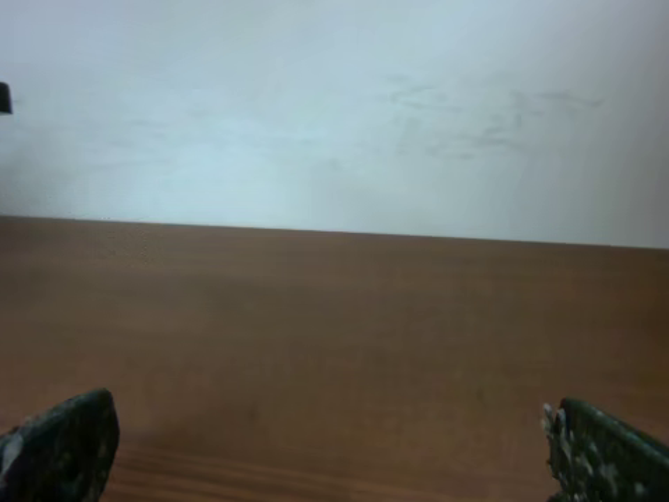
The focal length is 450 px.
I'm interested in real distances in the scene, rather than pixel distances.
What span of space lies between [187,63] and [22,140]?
28.3 centimetres

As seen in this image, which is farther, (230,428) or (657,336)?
(657,336)

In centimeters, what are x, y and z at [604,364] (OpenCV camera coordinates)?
(23.4, 9.9, 38.8)

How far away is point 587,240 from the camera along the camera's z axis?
0.60 m

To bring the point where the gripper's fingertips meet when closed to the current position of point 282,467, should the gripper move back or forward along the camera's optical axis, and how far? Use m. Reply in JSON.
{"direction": "forward", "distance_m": 0.203}

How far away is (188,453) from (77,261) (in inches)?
14.28

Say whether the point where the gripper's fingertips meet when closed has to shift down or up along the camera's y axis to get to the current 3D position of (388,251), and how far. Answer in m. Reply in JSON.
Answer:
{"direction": "up", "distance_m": 0.034}

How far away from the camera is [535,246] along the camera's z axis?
601 millimetres

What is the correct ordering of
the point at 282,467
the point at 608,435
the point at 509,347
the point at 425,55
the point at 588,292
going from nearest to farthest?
1. the point at 608,435
2. the point at 282,467
3. the point at 509,347
4. the point at 588,292
5. the point at 425,55

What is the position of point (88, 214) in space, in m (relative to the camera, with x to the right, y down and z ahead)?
(-0.373, -0.056, 0.687)

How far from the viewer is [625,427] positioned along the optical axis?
0.08 metres

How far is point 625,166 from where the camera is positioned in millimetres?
555

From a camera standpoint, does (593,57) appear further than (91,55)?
No

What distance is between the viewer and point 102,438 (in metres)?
0.09

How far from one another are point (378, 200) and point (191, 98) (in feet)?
0.92

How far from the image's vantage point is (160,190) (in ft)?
2.15

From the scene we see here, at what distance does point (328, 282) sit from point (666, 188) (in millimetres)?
442

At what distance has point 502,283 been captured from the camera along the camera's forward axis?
514 millimetres

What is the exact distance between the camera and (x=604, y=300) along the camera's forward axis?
0.48m

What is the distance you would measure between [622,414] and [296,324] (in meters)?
0.28

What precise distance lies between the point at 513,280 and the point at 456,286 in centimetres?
7.1

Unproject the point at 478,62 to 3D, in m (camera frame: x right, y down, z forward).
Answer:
(0.170, -0.222, 0.527)

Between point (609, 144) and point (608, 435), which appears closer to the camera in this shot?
point (608, 435)

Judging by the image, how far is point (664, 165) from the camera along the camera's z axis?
1.797 feet

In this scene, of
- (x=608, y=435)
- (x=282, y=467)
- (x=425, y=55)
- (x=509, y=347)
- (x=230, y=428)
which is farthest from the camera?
(x=425, y=55)

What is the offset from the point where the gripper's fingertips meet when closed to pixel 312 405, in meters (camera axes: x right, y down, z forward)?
(-0.017, 0.084, 0.253)

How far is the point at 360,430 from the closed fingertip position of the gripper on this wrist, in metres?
0.25
